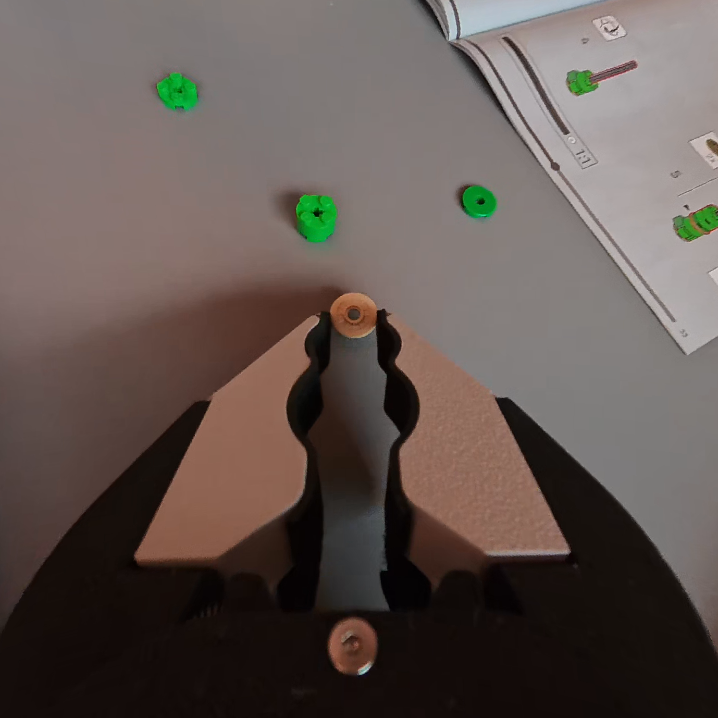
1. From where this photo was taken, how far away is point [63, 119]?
172 mm
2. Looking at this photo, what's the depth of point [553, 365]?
170 mm
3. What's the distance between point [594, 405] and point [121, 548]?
166 mm
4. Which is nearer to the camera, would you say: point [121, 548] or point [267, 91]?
point [121, 548]
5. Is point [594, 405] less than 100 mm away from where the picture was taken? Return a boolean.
false
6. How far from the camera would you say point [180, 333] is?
152 mm
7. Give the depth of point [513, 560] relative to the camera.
64 mm
